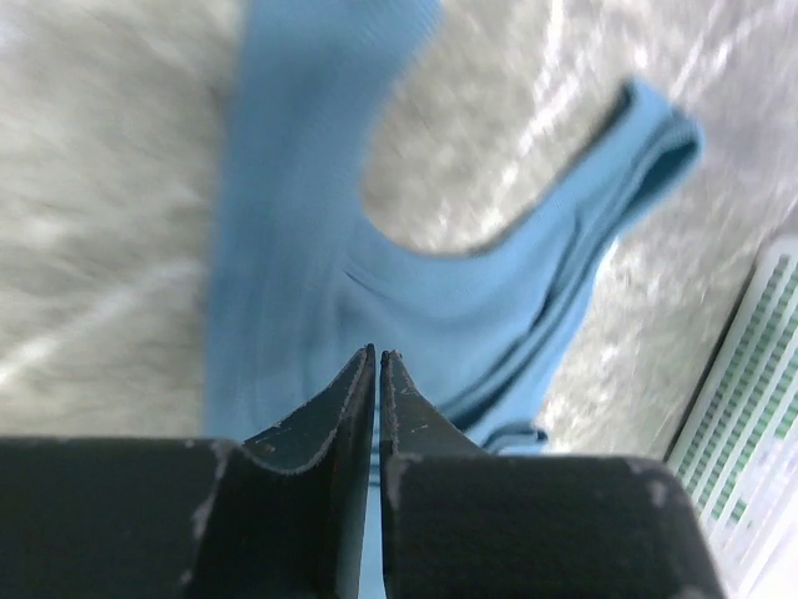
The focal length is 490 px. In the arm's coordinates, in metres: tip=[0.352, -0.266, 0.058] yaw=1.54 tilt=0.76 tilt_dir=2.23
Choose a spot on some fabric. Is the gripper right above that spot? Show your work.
Fabric: pixel (312, 286)
Going straight down, the gripper lands at: (322, 318)
Error right in the picture ≈ -0.003 m
Error up in the picture ≈ 0.013 m
Picture right, in the arm's axes = (cos(yaw), sin(yaw)) = (cos(1.54), sin(1.54)) = (0.031, 1.000)
Picture up, in the arm's axes = (-sin(yaw), cos(yaw)) = (-1.000, 0.031)
Move = error right * picture right + error up * picture up = -0.003 * (0.031, 1.000) + 0.013 * (-1.000, 0.031) = (-0.013, -0.003) m
Goal = tip + move = (0.352, -0.266) + (-0.013, -0.003) = (0.339, -0.269) m
Length of the move = sqrt((-0.013)^2 + (-0.003)^2) = 0.013 m
Lined up (within 0.02 m)? 0.013 < 0.02, so yes
